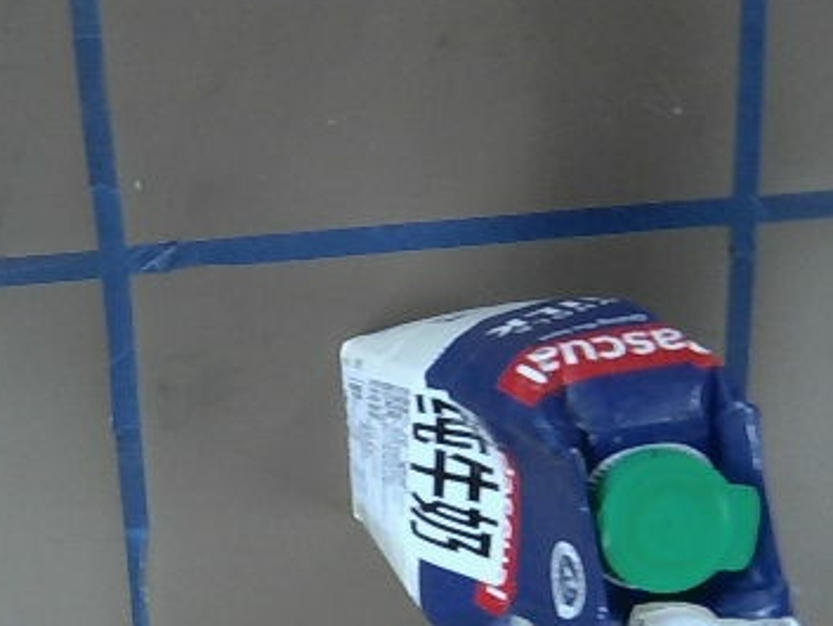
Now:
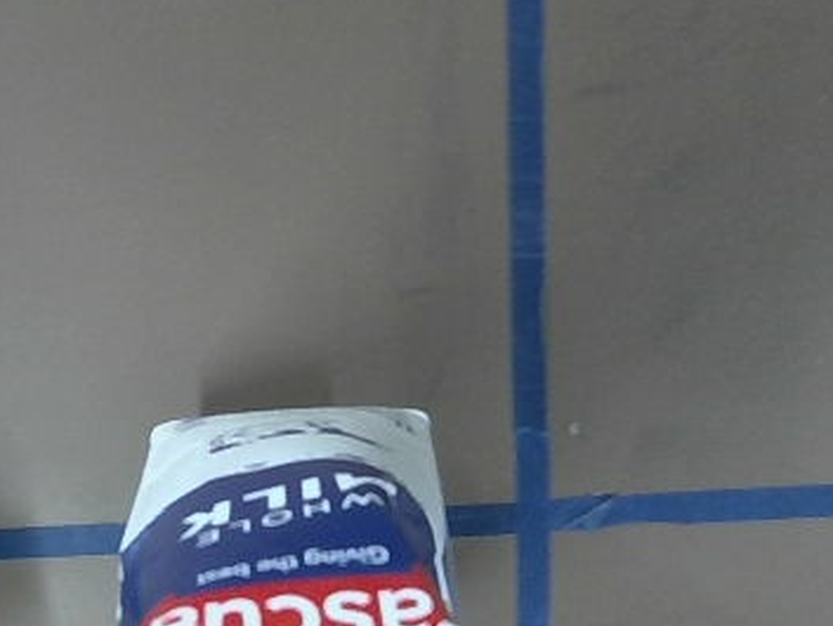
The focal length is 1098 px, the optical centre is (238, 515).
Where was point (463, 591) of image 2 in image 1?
[63, 329]
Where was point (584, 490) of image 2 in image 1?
[152, 238]
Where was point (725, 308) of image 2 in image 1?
[250, 79]
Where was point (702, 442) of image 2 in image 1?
[243, 195]
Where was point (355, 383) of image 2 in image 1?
out of view
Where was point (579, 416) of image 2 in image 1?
[142, 174]
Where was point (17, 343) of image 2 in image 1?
out of view
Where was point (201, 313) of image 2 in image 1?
out of view
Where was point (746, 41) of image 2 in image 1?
out of view
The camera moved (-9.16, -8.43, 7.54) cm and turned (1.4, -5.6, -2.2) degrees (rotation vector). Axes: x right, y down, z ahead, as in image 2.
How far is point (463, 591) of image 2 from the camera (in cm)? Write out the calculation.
Same point in image 1: (63, 329)
Lens distortion: small
Without the rotation = (63, 329) rotated by (-1.4, 5.6, 2.2) degrees = (179, 354)
Parallax in x = 179 - 463 = -284 px
Pixels from centre = 179 - 238 = -59 px
Depth = (focal length * move right - pixels from centre * move ahead) / parallax = (1098 * (-9.16) - (-59) * 7.54) / (-284) = (-10057.68 - (-444.86)) / (-284) = -9612.82 / (-284) = 33.8 cm
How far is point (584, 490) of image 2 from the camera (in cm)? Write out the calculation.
Same point in image 1: (152, 238)
Lens distortion: small
Without the rotation = (152, 238) rotated by (-1.4, 5.6, 2.2) degrees = (270, 266)
Parallax in x = 270 - 584 = -314 px
Pixels from centre = 270 - 238 = 32 px
Depth = (focal length * move right - pixels from centre * move ahead) / parallax = (1098 * (-9.16) - 32 * 7.54) / (-314) = (-10057.68 - 241.28) / (-314) = -10298.96 / (-314) = 32.8 cm
